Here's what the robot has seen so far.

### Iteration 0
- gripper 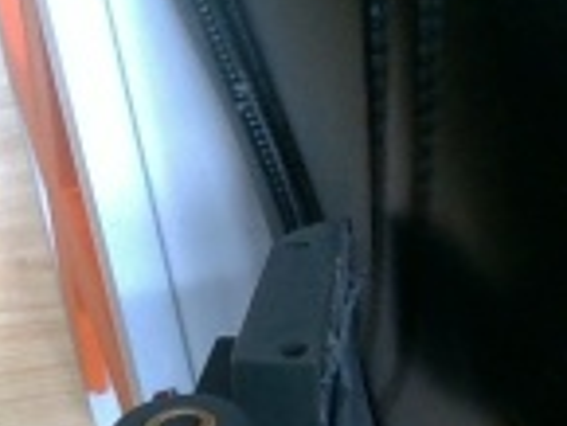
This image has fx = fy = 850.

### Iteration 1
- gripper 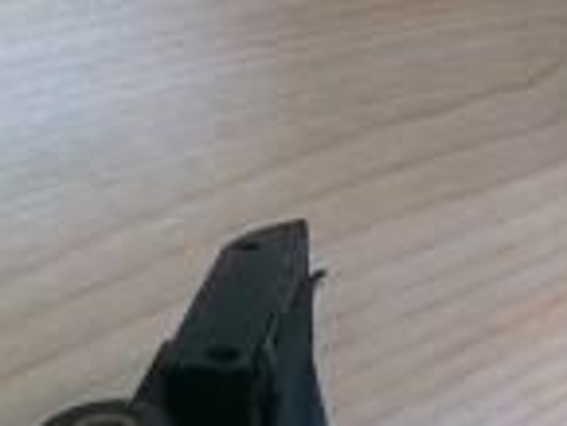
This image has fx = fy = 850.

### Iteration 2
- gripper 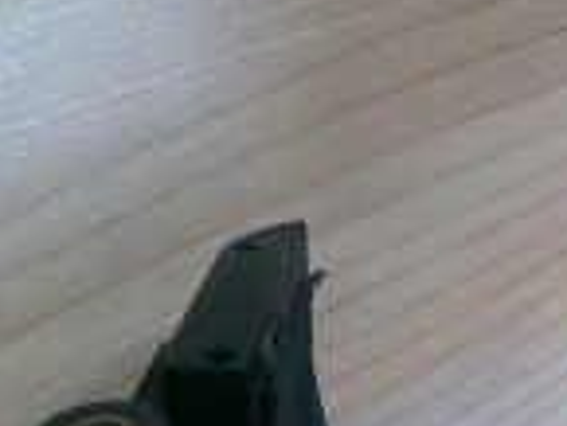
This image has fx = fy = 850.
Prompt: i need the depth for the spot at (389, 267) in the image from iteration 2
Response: I'd estimate 142 millimeters.

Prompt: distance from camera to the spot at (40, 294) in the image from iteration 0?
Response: Roughly 312 millimeters.

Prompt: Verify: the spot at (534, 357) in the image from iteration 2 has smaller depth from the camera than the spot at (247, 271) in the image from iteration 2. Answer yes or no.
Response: no

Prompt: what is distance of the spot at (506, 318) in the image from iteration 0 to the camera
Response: 128 millimeters.

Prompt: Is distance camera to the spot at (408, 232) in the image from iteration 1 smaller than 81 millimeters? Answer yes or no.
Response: no

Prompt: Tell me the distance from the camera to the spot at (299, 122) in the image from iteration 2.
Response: I'd say 140 millimeters.

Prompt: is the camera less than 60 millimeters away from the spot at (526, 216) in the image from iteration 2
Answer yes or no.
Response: no

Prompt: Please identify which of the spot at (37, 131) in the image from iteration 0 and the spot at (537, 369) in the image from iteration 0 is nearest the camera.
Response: It looks like the spot at (537, 369) in the image from iteration 0 is nearer.

